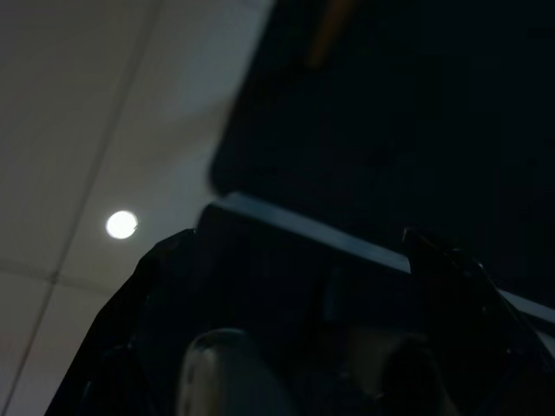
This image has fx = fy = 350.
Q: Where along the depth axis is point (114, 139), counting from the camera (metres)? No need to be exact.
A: 0.62 m.
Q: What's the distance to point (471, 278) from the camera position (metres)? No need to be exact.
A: 0.08 m.
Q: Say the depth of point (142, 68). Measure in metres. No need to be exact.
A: 0.63 m.
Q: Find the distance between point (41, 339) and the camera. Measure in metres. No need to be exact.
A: 0.58 m.
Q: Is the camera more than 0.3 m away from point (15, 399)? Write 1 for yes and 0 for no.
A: 1
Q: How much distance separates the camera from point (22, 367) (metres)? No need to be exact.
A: 0.57 m.
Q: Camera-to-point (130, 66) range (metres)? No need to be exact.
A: 0.63 m.
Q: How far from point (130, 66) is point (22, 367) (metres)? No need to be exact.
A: 0.54 m.
